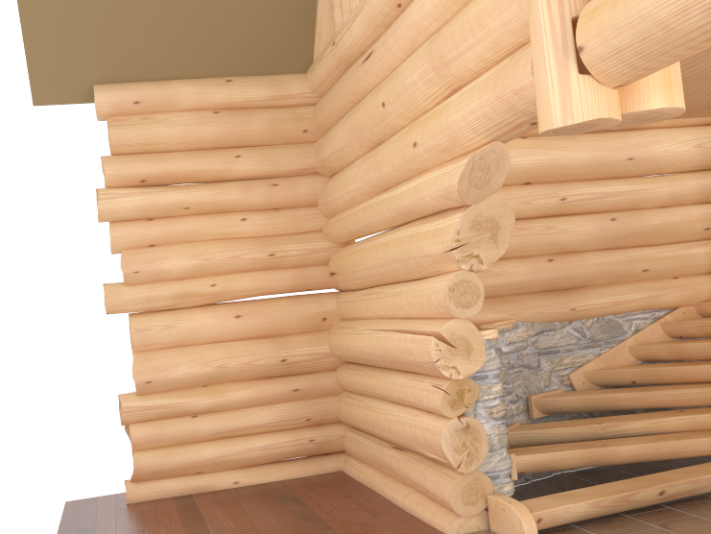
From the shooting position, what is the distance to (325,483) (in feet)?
28.5

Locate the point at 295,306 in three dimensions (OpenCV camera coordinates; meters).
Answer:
(-0.67, 0.44, 9.32)

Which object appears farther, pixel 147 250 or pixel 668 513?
pixel 147 250

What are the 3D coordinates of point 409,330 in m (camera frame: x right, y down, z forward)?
(0.44, 0.52, 6.97)

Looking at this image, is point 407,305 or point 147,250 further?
point 147,250

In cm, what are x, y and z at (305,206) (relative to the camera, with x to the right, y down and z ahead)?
(-55, -67, 937)

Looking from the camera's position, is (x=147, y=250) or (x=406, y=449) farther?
(x=147, y=250)

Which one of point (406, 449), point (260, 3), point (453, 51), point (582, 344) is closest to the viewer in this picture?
point (453, 51)

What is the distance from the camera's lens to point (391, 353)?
721 centimetres

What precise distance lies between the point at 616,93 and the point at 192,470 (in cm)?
621

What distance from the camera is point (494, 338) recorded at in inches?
260

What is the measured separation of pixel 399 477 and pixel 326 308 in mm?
2398

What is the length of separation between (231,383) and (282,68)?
3474mm

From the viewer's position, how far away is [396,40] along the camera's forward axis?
266 inches

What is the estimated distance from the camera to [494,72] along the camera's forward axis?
5.14m

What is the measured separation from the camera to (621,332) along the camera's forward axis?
835 cm

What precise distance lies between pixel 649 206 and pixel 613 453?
275cm

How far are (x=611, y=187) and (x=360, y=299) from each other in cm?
264

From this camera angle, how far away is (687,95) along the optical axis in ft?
20.5

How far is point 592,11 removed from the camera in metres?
4.11

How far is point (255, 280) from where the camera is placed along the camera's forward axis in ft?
30.2

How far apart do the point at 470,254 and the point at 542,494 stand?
248 cm

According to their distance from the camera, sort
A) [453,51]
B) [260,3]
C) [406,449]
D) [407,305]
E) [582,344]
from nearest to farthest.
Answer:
[453,51] < [407,305] < [406,449] < [582,344] < [260,3]
